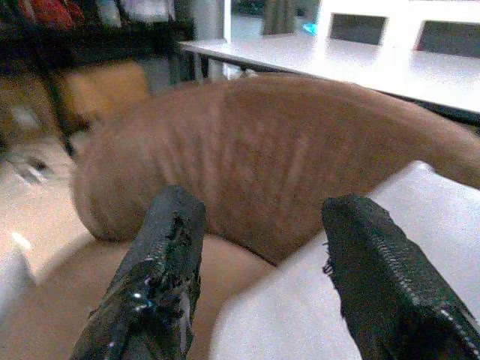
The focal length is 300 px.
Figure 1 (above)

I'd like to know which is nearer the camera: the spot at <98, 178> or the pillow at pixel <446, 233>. The pillow at pixel <446, 233>.
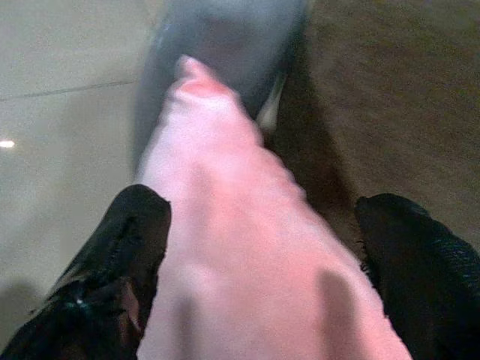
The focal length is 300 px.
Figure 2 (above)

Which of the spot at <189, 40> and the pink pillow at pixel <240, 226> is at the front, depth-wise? The pink pillow at pixel <240, 226>.
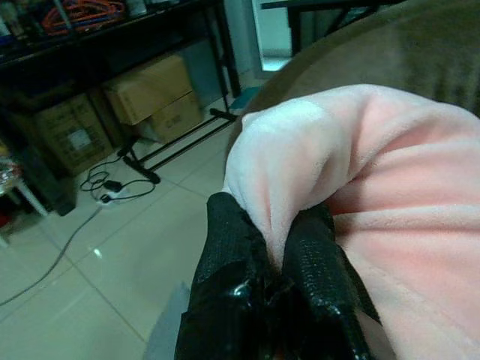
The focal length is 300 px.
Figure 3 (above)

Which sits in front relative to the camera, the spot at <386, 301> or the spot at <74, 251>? The spot at <386, 301>.
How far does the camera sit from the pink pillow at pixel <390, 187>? 102 millimetres.
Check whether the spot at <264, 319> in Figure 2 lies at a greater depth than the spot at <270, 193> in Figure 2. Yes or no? No.
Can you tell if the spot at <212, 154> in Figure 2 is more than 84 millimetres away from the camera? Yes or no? Yes.
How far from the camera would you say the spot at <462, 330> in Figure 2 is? 61 millimetres.
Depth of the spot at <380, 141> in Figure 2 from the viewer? 183 millimetres.
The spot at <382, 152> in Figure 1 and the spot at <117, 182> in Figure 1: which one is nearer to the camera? The spot at <382, 152> in Figure 1.
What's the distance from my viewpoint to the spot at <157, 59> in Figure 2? 270 millimetres.
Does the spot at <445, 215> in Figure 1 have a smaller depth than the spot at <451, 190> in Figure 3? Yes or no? No.
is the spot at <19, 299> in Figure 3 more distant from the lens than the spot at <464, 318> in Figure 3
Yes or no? Yes.
